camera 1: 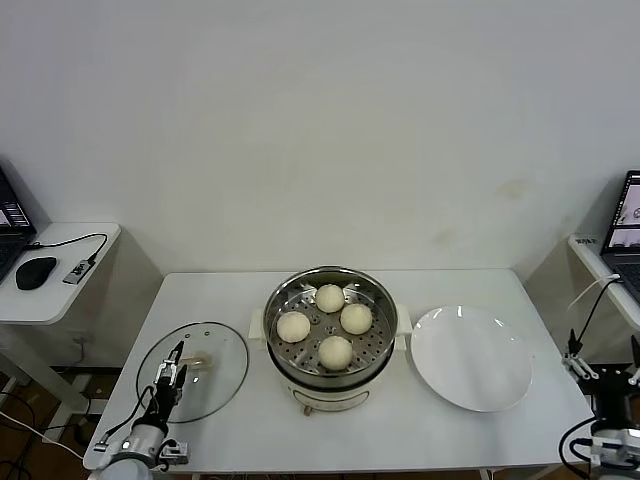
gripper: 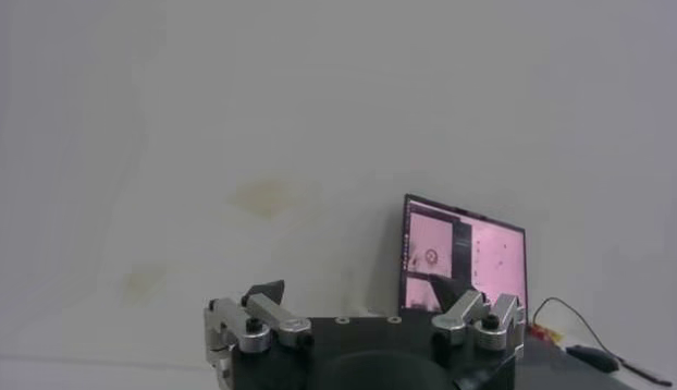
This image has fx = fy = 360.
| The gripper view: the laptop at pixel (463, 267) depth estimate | 29.4 inches |
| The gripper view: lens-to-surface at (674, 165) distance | 42.1 inches |
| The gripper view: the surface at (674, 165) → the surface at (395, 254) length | 38.4 inches |
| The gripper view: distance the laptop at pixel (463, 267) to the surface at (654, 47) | 36.0 inches |
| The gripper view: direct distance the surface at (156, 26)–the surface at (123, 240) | 14.0 inches |
